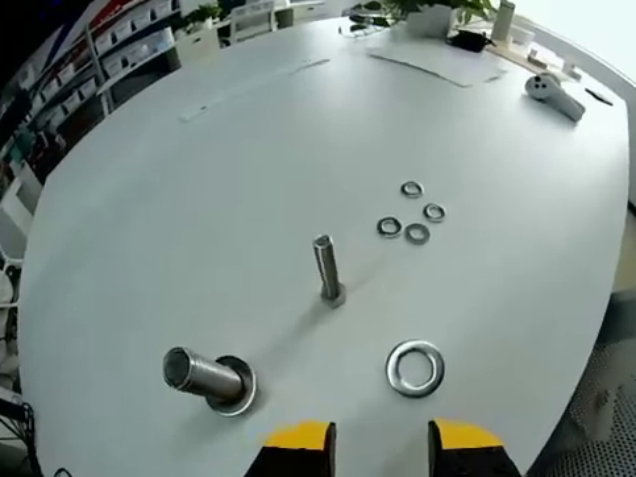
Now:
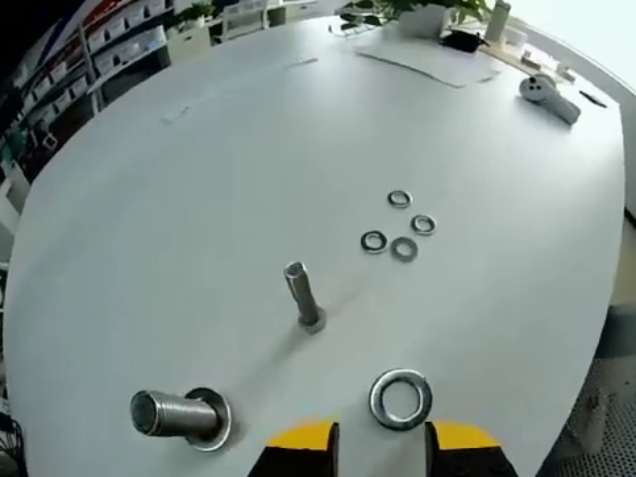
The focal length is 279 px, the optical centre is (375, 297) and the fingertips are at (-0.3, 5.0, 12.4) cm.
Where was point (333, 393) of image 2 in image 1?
[352, 363]
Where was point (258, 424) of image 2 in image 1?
[279, 394]
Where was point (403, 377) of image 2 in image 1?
[418, 348]
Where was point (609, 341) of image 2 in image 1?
[610, 326]
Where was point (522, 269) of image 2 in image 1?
[527, 256]
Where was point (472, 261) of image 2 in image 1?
[480, 247]
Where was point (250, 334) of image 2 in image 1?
[274, 307]
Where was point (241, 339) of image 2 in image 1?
[265, 312]
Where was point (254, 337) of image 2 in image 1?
[278, 311]
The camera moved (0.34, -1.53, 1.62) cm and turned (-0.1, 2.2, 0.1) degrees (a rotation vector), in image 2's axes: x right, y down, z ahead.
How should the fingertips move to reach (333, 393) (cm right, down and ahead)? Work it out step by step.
Match in image 1: (352, 363)
Lens distortion: too large to triangulate
Estimated depth ≈ 15.6 cm
Right of the camera ≈ -2.4 cm
Down from the camera ≈ 5.6 cm
Offset = (right, down, depth) - fingertips = (-2.4, 5.6, 15.6) - (-0.3, 5.0, 12.4) = (-2.1, 0.6, 3.2) cm
Between the fingers? no
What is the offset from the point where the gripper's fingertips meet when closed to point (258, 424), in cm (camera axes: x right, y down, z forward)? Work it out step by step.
Match in image 1: (279, 394)
Lens distortion: too large to triangulate
Estimated depth ≈ 14.2 cm
Right of the camera ≈ -6.9 cm
Down from the camera ≈ 7.5 cm
Offset = (right, down, depth) - fingertips = (-6.9, 7.5, 14.2) - (-0.3, 5.0, 12.4) = (-6.6, 2.5, 1.8) cm
Between the fingers? no
